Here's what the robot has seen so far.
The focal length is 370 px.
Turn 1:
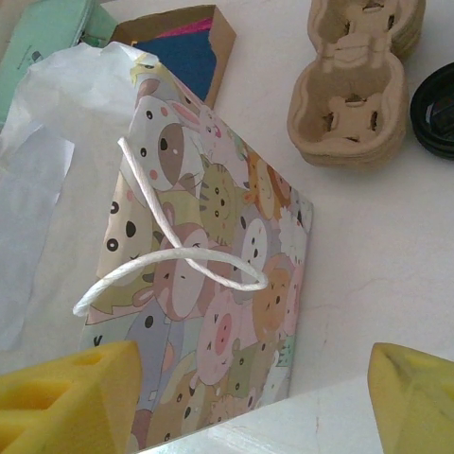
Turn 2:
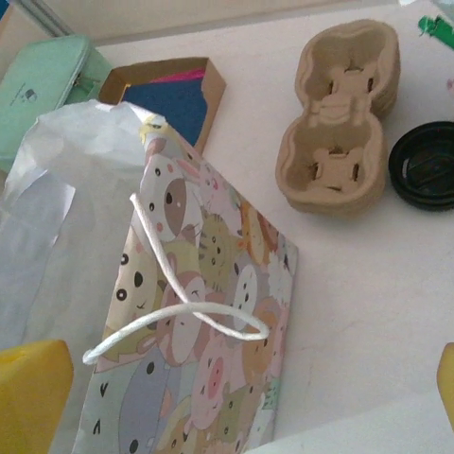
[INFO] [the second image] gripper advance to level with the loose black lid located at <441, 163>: 29.9 cm.
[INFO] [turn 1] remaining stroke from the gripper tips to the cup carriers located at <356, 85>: 32.5 cm.
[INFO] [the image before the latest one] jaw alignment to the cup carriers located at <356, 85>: Right 10.1 cm and up 3.2 cm.
